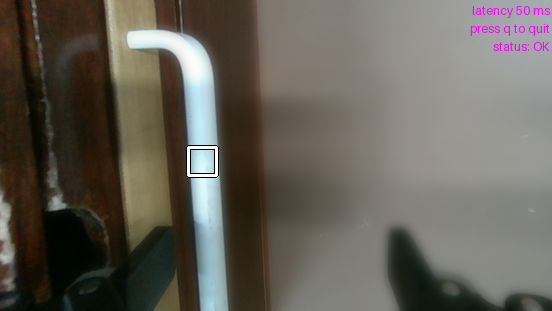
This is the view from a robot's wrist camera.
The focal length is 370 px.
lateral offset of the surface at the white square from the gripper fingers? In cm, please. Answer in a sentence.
Measured left/right from the fingertips, the surface at the white square sits 3.3 cm left.

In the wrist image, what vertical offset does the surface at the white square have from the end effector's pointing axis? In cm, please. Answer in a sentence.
The end-effector-frame vertical offset from the gripper line to the surface at the white square comes out to 4.0 cm up.

